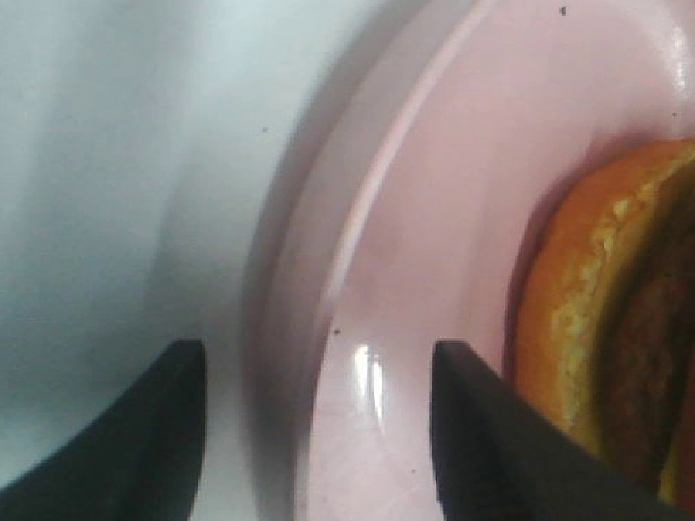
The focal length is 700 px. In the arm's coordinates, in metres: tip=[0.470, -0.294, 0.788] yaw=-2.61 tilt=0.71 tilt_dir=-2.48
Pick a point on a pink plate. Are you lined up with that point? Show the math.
Pink plate: pixel (435, 249)
Where the gripper would land, going straight down: (272, 359)
Error right in the image: about 0.053 m
Error up in the image: about 0.008 m
Image right, in the arm's axes = (cos(yaw), sin(yaw)) = (cos(-2.61), sin(-2.61)) = (-0.862, -0.507)
Image up, in the arm's axes = (-sin(yaw), cos(yaw)) = (0.507, -0.862)
Move = error right * image right + error up * image up = 0.053 * (-0.862, -0.507) + 0.008 * (0.507, -0.862) = (-0.042, -0.034) m
Goal = tip + move = (0.470, -0.294) + (-0.042, -0.034) = (0.428, -0.328) m
Distance to move = sqrt((-0.042)^2 + (-0.034)^2) = 0.054 m
Lined up (within 0.02 m)? 0.054 >= 0.02, so no
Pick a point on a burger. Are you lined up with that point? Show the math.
Burger: pixel (640, 347)
Where the gripper would land, going straight down: (272, 359)
Error right in the image: about 0.083 m
Error up in the image: about -0.012 m
Image right, in the arm's axes = (cos(yaw), sin(yaw)) = (cos(-2.61), sin(-2.61)) = (-0.862, -0.507)
Image up, in the arm's axes = (-sin(yaw), cos(yaw)) = (0.507, -0.862)
Move = error right * image right + error up * image up = 0.083 * (-0.862, -0.507) + (-0.012) * (0.507, -0.862) = (-0.078, -0.032) m
Goal = tip + move = (0.470, -0.294) + (-0.078, -0.032) = (0.392, -0.326) m
Distance to move = sqrt((-0.078)^2 + (-0.032)^2) = 0.084 m
Lined up (within 0.02 m)? 0.084 >= 0.02, so no
